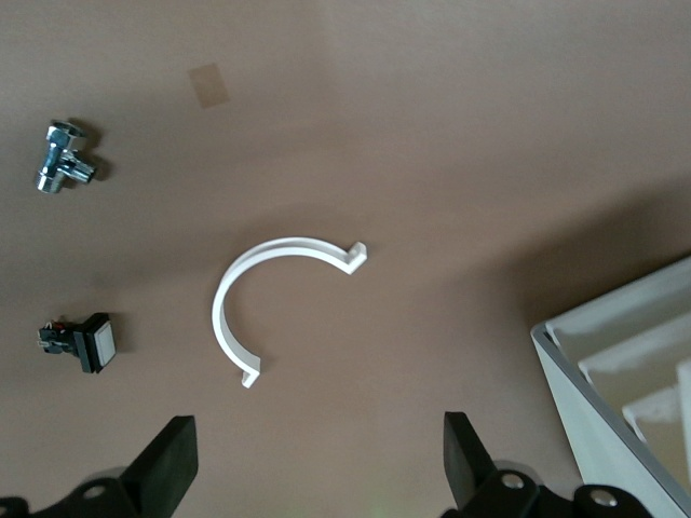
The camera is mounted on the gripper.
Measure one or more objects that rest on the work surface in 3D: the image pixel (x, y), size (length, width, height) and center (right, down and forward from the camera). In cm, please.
1. chrome metal pipe fitting: [63, 160]; [5.9, 3.7, 1.7]; [-22.3, -8.0, 34.1] cm
2. white curved plastic part: [349, 261]; [19.2, 9.3, 2.3]; [-7.5, 3.3, 41.2] cm

